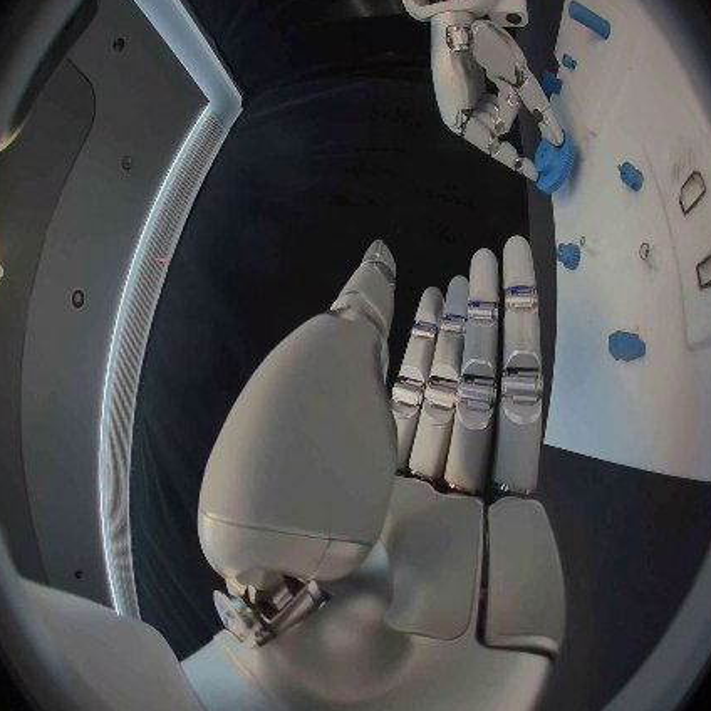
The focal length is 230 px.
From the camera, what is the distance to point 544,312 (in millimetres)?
212

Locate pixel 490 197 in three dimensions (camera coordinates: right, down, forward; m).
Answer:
(0.356, -0.333, 0.479)

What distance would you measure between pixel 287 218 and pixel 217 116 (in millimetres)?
992

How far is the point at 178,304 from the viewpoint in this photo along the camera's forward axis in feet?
2.69

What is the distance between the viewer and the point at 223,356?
0.68 meters

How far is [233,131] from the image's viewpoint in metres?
0.94

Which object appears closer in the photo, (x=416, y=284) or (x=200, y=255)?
(x=416, y=284)

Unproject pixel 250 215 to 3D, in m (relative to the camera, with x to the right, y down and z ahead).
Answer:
(-0.396, -0.414, 0.740)

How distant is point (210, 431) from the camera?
0.65 meters

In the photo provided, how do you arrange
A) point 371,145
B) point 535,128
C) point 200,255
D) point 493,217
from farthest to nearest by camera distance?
point 200,255, point 371,145, point 493,217, point 535,128

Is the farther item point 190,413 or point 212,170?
point 212,170

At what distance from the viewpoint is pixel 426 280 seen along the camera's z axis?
515mm

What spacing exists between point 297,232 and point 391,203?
292 mm

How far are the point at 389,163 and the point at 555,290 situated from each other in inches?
22.79

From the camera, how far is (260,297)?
0.66m

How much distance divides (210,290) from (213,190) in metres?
0.49

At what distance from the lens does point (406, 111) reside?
1.971 feet

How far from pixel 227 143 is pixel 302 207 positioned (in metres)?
0.84

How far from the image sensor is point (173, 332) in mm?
801

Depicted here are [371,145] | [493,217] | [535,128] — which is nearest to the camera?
[535,128]

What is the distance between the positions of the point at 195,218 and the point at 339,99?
815mm

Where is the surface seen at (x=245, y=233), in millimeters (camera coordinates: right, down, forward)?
(-403, -350, 730)

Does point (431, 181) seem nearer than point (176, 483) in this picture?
Yes
